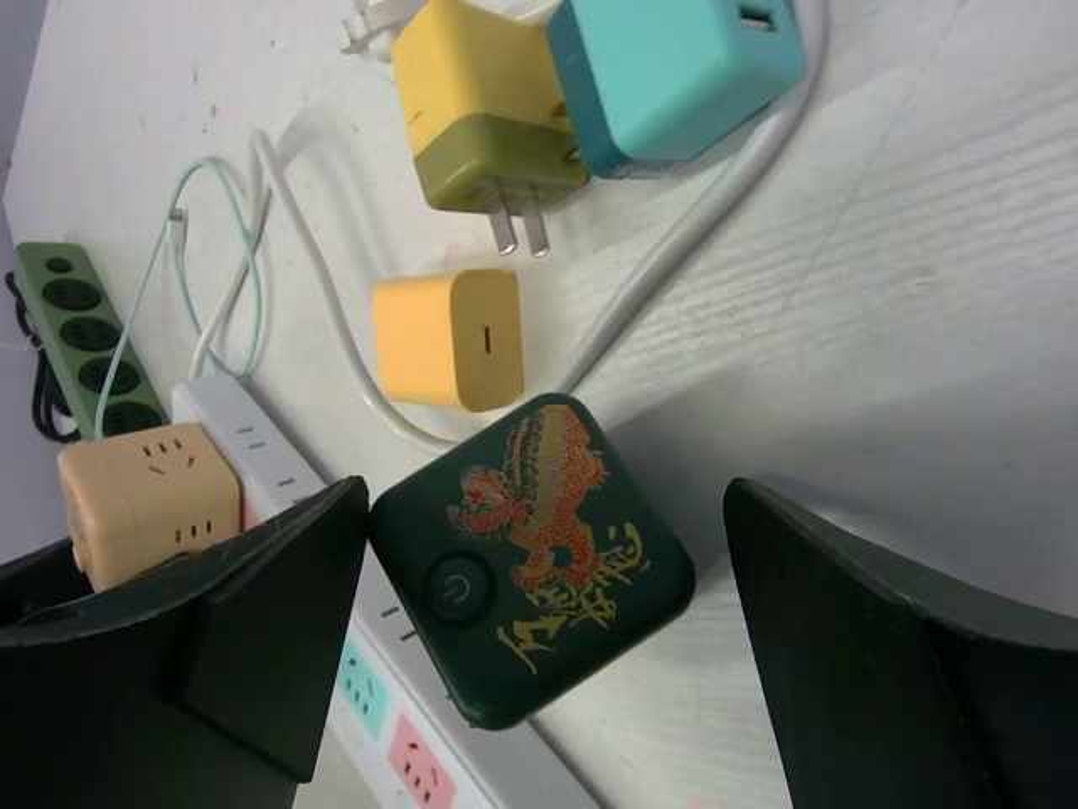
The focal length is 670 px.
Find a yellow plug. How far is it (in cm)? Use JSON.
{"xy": [447, 329], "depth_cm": 19.0}
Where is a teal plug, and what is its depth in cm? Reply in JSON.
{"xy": [661, 80], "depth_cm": 12.7}
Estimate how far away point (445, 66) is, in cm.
15.3
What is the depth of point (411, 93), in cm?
16.2
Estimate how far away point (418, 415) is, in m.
0.255
